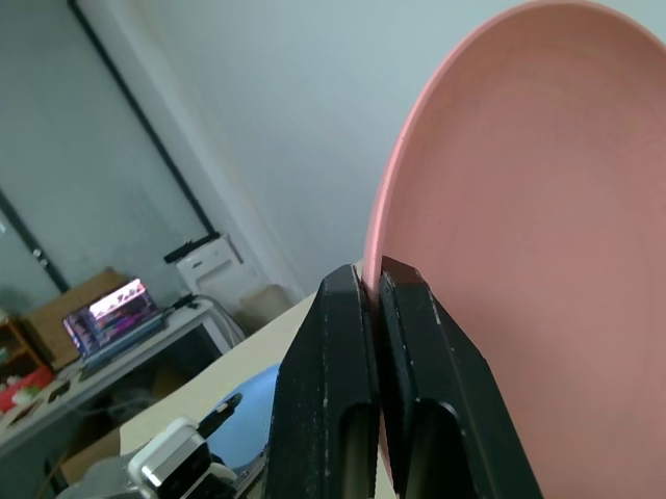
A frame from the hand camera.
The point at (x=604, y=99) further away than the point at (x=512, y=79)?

yes

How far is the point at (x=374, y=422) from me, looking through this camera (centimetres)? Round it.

6 centimeters

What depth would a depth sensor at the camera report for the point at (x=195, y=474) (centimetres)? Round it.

28 centimeters

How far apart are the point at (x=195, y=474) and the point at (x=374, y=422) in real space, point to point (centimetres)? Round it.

27 centimeters

